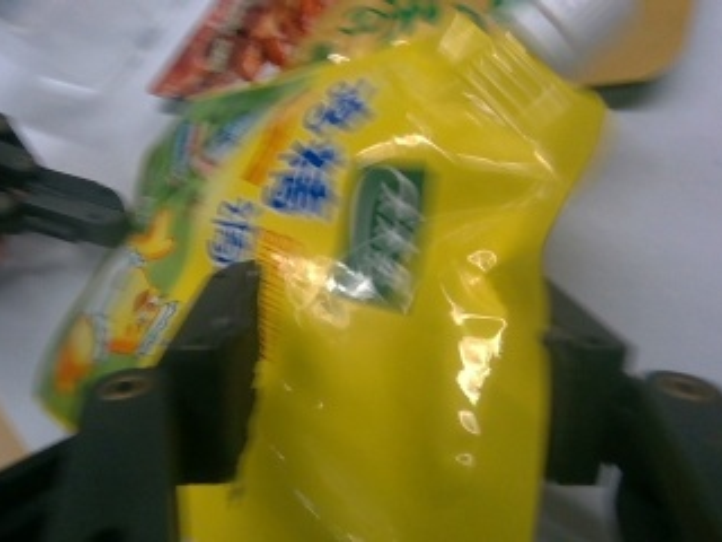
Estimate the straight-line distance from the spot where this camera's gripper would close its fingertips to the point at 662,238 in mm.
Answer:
74

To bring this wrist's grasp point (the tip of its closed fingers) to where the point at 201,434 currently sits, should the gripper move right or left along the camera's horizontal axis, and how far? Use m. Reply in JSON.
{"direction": "left", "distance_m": 0.025}

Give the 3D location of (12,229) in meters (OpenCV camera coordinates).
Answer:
(-0.141, -0.017, 0.188)

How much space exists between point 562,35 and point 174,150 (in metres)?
0.146

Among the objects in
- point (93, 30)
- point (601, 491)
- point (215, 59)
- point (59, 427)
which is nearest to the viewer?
point (601, 491)

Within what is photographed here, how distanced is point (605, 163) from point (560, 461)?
0.306 feet

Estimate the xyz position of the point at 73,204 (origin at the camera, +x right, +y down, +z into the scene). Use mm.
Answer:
(-115, -27, 188)

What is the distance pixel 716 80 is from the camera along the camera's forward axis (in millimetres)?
136

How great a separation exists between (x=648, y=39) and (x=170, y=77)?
0.212 m

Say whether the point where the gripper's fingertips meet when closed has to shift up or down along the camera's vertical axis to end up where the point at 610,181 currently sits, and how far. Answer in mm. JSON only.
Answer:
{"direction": "up", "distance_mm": 30}

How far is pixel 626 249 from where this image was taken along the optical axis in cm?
12.6

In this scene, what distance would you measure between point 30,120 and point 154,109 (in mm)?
129

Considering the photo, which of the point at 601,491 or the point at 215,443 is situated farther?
the point at 601,491

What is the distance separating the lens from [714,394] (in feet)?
0.224

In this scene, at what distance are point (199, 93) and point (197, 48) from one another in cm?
3.8

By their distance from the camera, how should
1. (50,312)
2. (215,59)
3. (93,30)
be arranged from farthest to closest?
(93,30) → (215,59) → (50,312)

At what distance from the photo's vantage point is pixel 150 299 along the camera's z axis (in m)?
0.155

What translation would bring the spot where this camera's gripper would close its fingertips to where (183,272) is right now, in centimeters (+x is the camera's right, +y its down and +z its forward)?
(-5.5, -0.6, 3.3)

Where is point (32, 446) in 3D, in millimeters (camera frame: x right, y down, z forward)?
(-129, 69, 183)

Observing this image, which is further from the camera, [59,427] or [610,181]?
[59,427]

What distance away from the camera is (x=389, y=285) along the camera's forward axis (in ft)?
0.291

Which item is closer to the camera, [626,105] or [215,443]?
[215,443]

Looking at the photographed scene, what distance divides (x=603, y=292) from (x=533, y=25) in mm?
91

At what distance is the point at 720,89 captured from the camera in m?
0.134

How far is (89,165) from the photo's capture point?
0.259m

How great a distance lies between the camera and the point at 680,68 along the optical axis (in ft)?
0.464

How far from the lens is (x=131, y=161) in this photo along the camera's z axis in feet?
0.798
